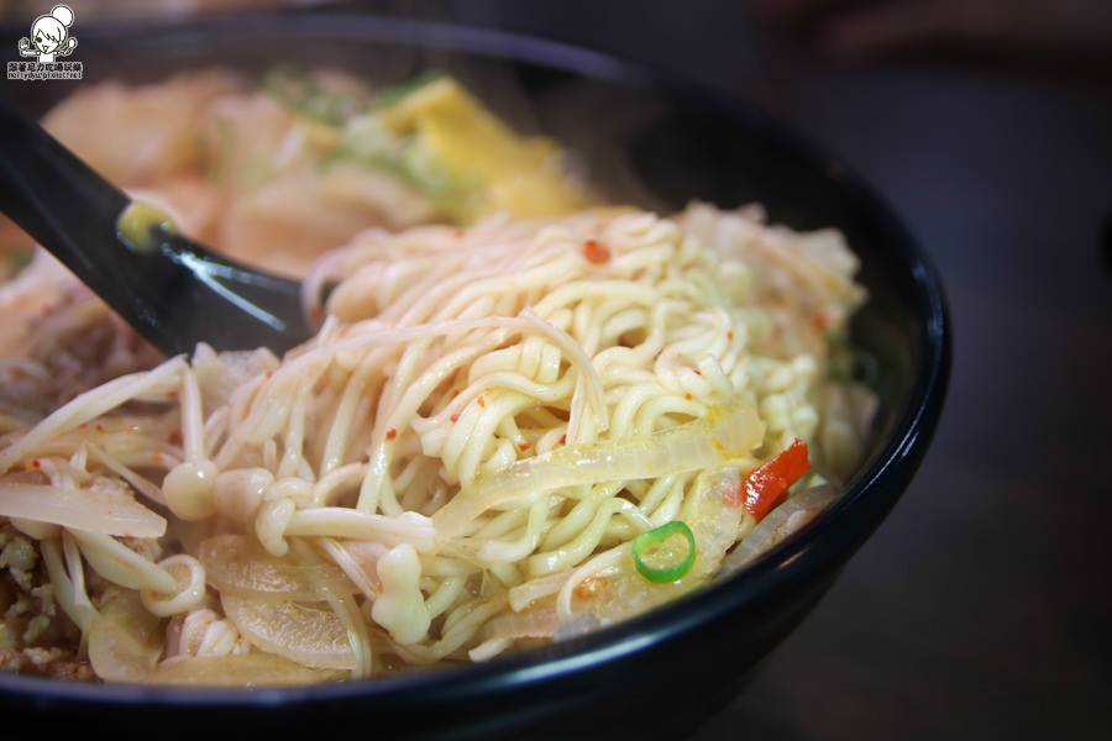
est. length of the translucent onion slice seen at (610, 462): 6 centimeters
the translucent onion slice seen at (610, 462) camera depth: 18 centimeters
